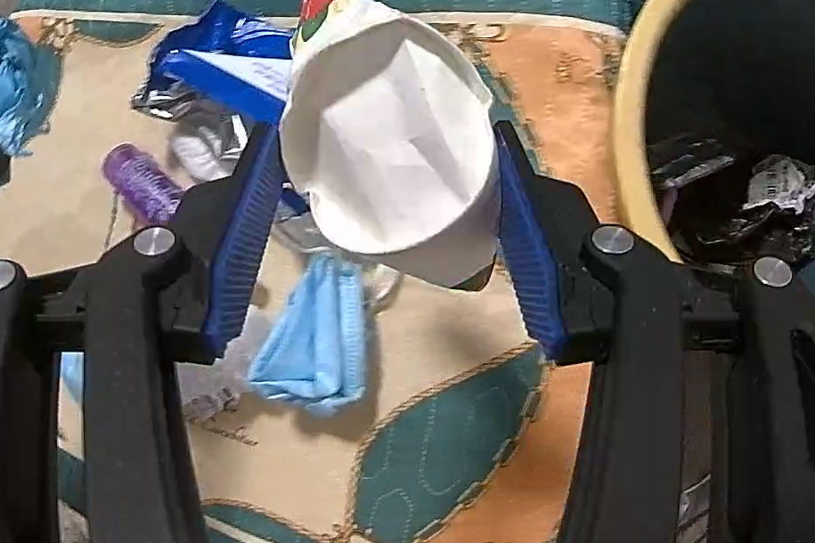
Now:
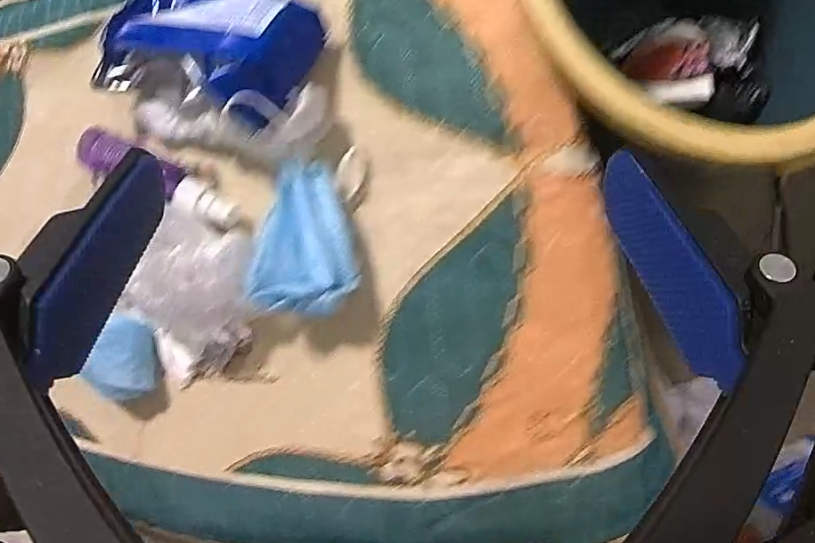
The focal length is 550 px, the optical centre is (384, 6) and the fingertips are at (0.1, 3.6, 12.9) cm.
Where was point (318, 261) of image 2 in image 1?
[327, 366]
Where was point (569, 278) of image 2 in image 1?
[568, 434]
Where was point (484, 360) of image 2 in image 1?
[463, 486]
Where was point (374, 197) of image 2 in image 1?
[401, 306]
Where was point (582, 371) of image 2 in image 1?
[548, 518]
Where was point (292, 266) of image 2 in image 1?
[301, 363]
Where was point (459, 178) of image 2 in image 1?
[492, 314]
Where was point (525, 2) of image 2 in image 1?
[610, 145]
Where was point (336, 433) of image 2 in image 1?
[299, 507]
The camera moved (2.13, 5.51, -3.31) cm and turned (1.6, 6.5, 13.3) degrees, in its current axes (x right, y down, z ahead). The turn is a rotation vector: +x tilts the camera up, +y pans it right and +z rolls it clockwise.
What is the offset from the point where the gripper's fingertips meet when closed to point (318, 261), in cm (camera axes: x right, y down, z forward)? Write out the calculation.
In image 1: (327, 366)
Lens distortion: too large to triangulate
Depth by eye ≈ 24.0 cm
Right of the camera ≈ -3.1 cm
Down from the camera ≈ 12.2 cm
Offset = (right, down, depth) − fingertips = (-3.1, 12.2, 24.0) − (0.1, 3.6, 12.9) = (-3.2, 8.6, 11.1) cm
Between the fingers? no
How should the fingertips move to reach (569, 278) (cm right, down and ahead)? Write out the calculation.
In image 1: (568, 434)
Lens distortion: too large to triangulate
Depth by eye ≈ 22.8 cm
Right of the camera ≈ 8.8 cm
Down from the camera ≈ 13.0 cm
Offset = (right, down, depth) − fingertips = (8.8, 13.0, 22.8) − (0.1, 3.6, 12.9) = (8.7, 9.4, 9.9) cm
Between the fingers? no
